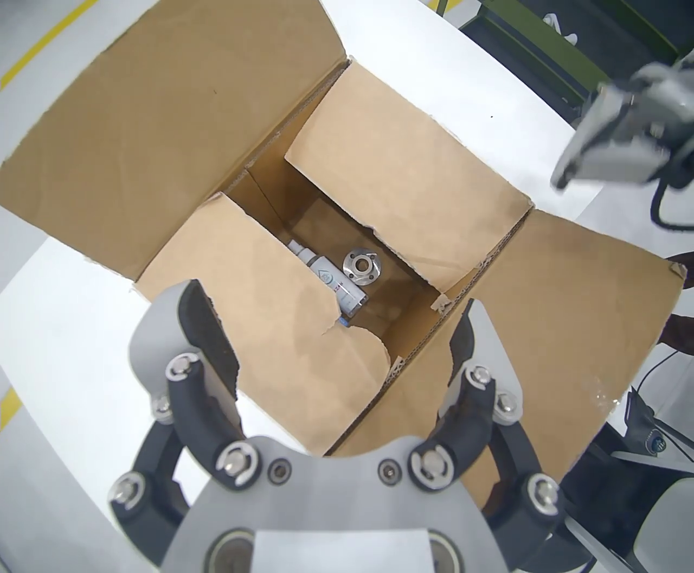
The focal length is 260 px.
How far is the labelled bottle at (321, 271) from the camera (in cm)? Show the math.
True size ≈ 13.2 cm
Endpoints: (289, 241), (360, 308)
Apparent size = √((360 − 289)² + (308 − 241)²) = 98 px
Distance from the camera = focal length × true size / apparent size = 260 × 13.2 / 98 = 35.0 cm
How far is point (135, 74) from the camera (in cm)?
17.8
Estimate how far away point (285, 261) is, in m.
0.231
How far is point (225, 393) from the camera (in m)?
0.088
